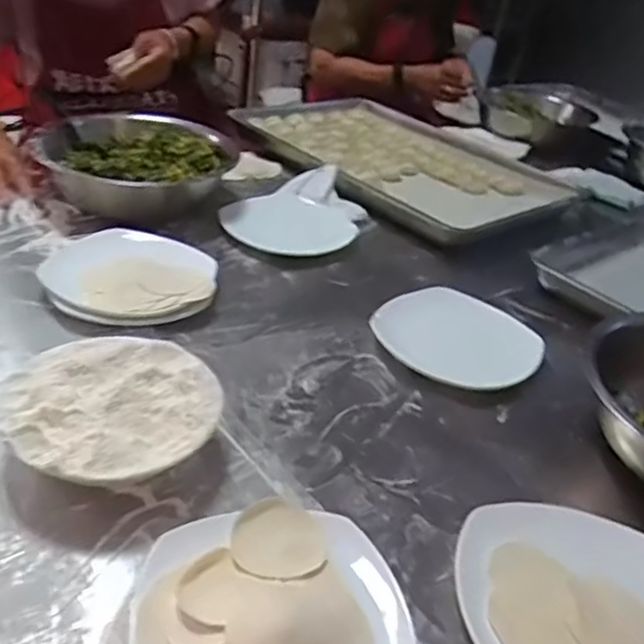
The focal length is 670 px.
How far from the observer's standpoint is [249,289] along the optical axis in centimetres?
83.6

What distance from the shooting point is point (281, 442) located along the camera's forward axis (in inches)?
24.19

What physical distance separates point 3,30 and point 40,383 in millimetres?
856

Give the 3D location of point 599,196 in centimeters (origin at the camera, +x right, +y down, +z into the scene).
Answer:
(53.3, -24.1, 128.8)

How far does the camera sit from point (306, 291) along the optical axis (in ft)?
2.773

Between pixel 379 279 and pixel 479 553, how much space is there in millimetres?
478

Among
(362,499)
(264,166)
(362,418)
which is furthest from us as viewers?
(264,166)

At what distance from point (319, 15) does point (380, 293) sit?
1078 millimetres

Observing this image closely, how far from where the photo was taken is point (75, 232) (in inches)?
35.17

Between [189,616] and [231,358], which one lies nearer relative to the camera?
[189,616]

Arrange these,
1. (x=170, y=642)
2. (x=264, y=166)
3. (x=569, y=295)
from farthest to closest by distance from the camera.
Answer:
1. (x=264, y=166)
2. (x=569, y=295)
3. (x=170, y=642)

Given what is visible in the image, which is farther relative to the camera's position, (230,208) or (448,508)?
(230,208)

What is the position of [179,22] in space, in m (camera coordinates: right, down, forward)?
(-0.260, -0.547, 1.225)

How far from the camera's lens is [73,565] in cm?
47.6

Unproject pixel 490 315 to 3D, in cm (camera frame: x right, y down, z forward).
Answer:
(20.5, -0.8, 81.8)

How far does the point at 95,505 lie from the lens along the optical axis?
0.520 metres

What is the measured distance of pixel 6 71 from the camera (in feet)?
3.811

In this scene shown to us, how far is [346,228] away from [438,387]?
0.348 meters

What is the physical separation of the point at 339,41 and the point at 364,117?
1.158ft

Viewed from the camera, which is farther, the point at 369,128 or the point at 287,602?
the point at 369,128

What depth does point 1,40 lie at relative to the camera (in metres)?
1.138

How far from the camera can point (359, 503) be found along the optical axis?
56.7 cm

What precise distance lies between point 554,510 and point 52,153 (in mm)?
836
